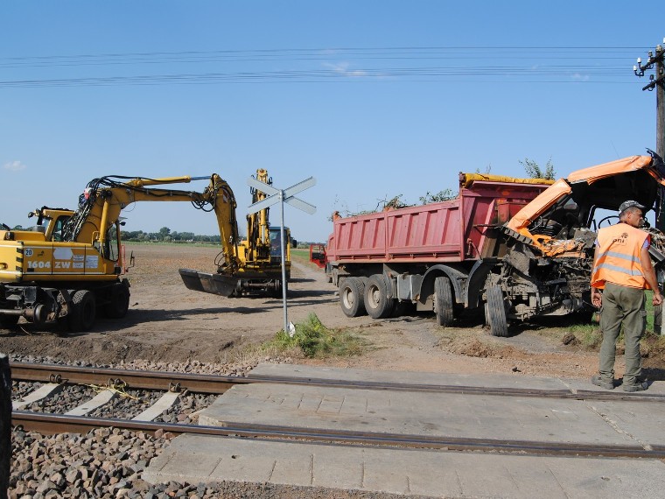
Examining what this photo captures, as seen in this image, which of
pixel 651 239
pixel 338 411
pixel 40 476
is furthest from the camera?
pixel 651 239

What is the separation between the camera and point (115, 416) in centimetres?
661

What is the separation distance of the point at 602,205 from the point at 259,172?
1264cm

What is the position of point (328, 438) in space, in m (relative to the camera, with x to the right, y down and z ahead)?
(-0.03, 1.67, 5.20)

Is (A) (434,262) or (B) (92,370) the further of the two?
(A) (434,262)

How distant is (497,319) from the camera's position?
1129 centimetres

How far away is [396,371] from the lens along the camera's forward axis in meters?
8.11

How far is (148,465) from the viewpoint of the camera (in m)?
4.70

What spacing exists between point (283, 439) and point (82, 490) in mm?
1639

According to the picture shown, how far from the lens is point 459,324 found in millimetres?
13357

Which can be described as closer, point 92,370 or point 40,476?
point 40,476

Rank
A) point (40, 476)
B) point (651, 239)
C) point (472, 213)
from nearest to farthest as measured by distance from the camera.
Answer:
point (40, 476) < point (651, 239) < point (472, 213)

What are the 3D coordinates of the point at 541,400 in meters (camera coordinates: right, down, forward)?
(2.34, 1.69, 6.60)

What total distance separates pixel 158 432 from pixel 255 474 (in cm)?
142

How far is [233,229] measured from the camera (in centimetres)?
1899

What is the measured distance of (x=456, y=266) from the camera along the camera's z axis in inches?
500

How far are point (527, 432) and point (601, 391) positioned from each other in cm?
192

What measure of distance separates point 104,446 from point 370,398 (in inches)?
110

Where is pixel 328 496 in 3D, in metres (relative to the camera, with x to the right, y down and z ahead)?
(-0.03, 1.74, 4.13)

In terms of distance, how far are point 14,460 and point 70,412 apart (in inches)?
69.1

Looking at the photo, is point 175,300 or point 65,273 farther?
point 175,300

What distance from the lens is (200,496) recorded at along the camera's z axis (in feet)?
13.5

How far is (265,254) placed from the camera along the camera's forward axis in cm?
2079
